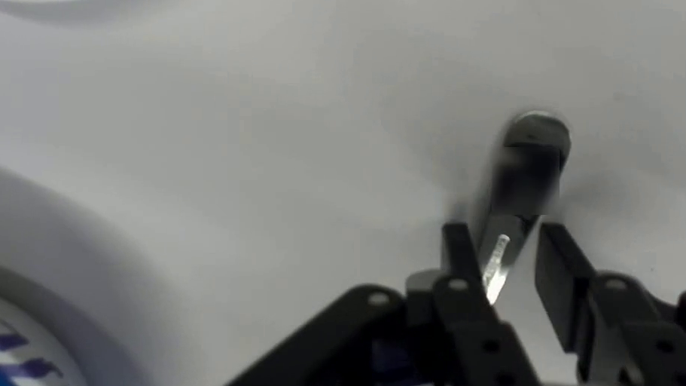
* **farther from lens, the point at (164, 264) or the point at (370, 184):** The point at (164, 264).
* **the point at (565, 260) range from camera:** 0.137 meters.
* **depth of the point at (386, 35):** 0.152 meters.
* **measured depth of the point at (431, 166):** 0.163 meters.
